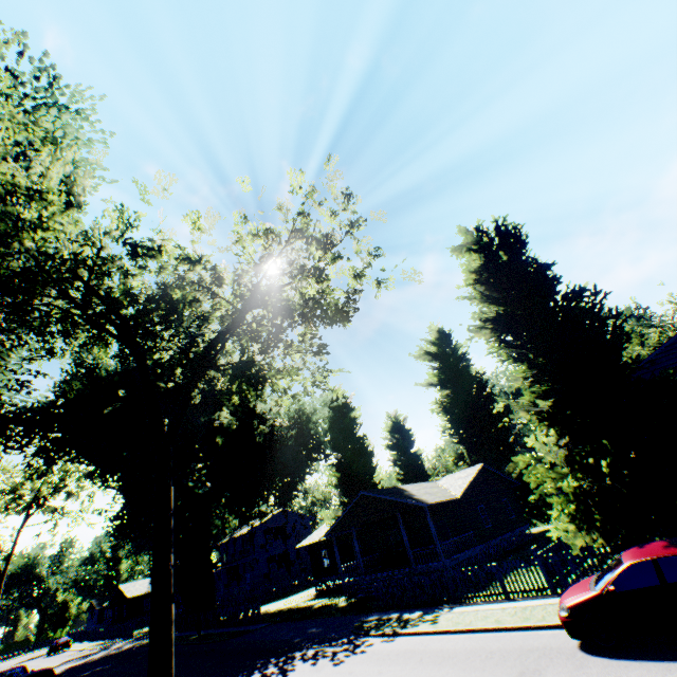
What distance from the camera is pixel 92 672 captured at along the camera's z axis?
80.6 ft

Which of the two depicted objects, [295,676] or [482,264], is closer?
[295,676]

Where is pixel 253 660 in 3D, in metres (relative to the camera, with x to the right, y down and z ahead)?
(-3.91, 14.77, 15.52)

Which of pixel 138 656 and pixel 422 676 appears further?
pixel 138 656

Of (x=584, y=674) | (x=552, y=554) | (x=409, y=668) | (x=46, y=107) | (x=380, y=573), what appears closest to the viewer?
(x=584, y=674)

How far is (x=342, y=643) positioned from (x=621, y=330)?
16.8 meters

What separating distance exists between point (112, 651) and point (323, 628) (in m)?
30.9

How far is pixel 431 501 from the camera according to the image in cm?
2342

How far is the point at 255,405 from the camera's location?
37.3 meters

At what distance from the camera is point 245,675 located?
1365cm

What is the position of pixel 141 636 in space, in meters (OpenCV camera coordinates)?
(-23.46, 35.41, 40.25)

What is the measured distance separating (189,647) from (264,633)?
7.15 m

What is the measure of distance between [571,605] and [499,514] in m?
23.9

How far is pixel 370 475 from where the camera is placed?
38375 millimetres

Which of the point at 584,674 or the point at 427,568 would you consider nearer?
the point at 584,674

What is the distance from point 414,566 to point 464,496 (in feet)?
23.2

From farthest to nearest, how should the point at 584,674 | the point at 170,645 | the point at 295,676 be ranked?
the point at 295,676 → the point at 584,674 → the point at 170,645

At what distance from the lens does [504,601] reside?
535 inches

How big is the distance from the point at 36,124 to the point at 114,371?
34.4 meters

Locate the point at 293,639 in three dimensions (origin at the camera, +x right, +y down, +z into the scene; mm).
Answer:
(-2308, 15447, 17375)

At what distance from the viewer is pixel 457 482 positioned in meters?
29.1

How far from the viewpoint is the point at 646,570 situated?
7.93 meters

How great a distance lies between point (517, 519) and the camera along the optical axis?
3094 cm
